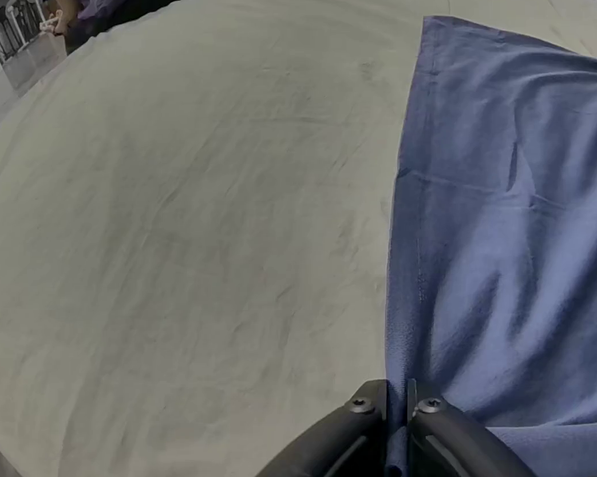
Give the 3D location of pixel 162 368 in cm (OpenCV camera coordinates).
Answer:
(-7.9, 6.9, 16.7)

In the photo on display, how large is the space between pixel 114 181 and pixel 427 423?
0.948 ft

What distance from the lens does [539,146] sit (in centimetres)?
19.0

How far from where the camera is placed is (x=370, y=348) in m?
0.151

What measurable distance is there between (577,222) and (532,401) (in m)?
0.117

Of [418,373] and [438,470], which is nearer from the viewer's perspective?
[438,470]

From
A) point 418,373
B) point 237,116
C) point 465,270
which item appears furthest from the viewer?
point 237,116

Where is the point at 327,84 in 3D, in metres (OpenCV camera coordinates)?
(0.020, -0.138, 0.275)

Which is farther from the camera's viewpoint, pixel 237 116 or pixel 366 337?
pixel 237 116

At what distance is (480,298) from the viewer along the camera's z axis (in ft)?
0.463

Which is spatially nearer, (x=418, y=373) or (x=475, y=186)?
(x=418, y=373)

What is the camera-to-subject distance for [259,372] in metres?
0.156

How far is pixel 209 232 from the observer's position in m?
0.208

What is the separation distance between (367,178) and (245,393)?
5.81 inches

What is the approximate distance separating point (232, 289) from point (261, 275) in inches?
0.72

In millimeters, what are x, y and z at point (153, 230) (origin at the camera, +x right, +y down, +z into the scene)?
(-103, -6, 220)

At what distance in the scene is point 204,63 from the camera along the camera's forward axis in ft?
1.157

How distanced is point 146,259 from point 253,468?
0.141 m

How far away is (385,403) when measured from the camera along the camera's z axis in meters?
0.087

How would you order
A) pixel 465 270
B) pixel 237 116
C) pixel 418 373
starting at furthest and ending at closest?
1. pixel 237 116
2. pixel 465 270
3. pixel 418 373

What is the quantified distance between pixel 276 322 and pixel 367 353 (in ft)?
0.162

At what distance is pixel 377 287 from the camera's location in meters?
0.166

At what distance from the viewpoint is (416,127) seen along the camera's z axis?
0.730 ft
